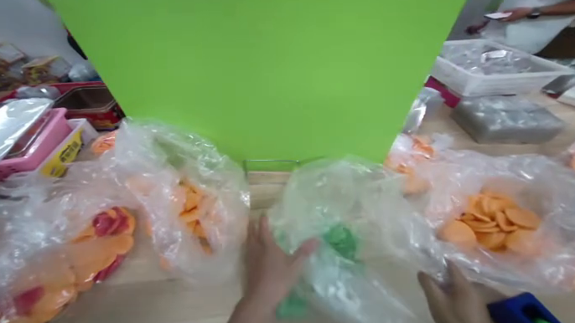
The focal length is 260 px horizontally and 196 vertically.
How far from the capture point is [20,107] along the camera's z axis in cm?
76.8

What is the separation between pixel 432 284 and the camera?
0.40m

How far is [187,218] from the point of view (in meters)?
0.64

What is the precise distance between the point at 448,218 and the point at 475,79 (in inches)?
25.27

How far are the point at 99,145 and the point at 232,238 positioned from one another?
53.3 cm

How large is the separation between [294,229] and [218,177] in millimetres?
199

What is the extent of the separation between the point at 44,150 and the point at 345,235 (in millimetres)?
822

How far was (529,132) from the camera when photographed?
2.685 ft

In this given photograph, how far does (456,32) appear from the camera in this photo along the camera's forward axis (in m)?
1.61

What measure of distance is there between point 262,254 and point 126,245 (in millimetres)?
383

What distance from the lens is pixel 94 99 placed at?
37.72 inches

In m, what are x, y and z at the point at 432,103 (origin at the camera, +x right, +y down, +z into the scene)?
(0.506, -0.270, 0.887)

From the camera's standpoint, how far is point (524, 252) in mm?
552

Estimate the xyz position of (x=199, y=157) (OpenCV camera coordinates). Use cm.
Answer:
(-19.1, -1.6, 58.3)

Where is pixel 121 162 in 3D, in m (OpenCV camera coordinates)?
(-0.315, -0.001, 0.506)

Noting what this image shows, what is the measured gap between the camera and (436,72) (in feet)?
3.20

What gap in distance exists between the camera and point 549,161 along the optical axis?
62.2 cm
